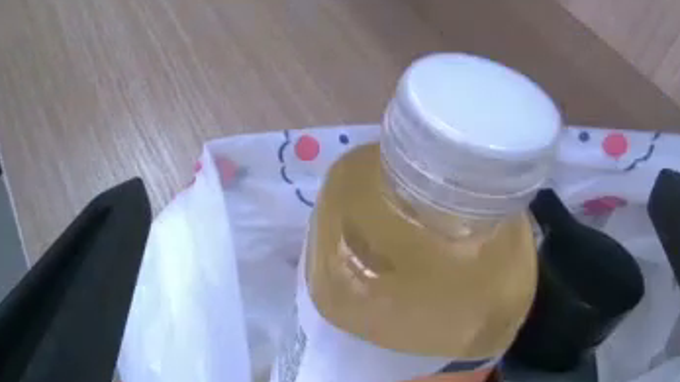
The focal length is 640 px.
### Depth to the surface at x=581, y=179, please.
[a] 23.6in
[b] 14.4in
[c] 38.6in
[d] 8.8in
b

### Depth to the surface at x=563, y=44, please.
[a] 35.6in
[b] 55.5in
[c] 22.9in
c

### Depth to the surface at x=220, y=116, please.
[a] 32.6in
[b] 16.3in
b

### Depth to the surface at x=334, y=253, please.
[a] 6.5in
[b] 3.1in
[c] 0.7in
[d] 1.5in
a

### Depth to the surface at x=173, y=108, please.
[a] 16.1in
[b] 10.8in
a

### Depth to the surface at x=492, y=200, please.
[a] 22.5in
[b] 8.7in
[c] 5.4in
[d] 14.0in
c

